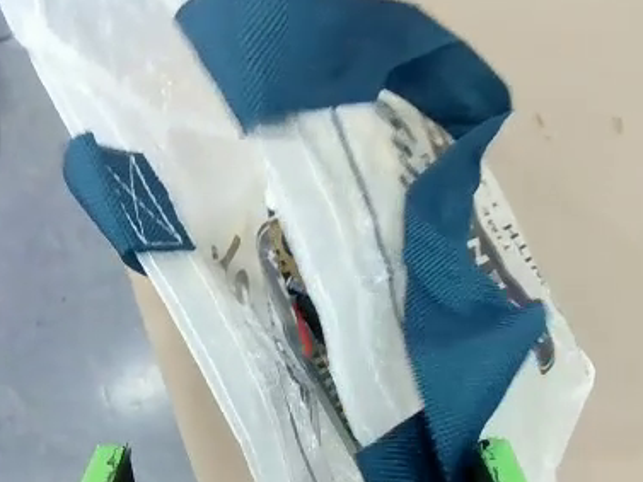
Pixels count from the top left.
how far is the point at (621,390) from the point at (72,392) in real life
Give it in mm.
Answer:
approximately 1457 millimetres
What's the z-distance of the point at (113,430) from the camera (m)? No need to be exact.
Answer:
approximately 1.50 metres
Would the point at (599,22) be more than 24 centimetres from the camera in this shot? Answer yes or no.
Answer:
yes
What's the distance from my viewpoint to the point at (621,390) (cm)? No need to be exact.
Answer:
approximately 40 centimetres
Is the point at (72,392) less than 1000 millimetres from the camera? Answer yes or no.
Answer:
no
